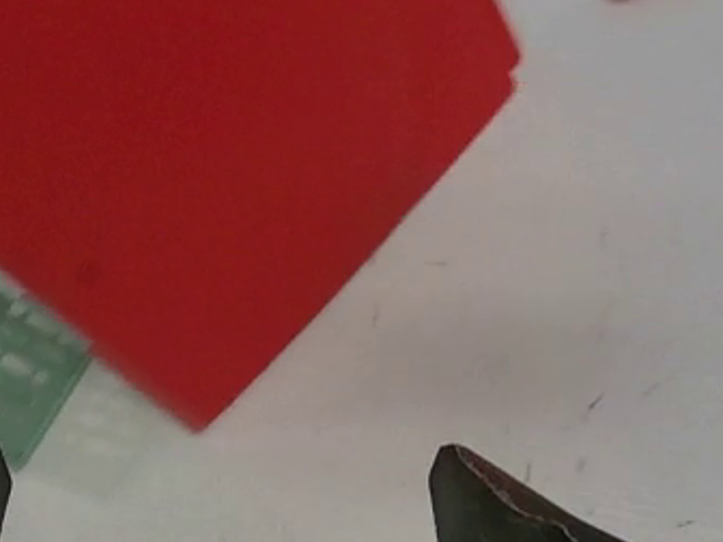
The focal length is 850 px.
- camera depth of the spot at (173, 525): 39.3 cm
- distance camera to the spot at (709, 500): 35.4 cm
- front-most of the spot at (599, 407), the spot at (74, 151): the spot at (74, 151)
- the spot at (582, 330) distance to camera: 39.3 cm
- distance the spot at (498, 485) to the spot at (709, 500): 26.9 cm
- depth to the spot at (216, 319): 38.4 cm
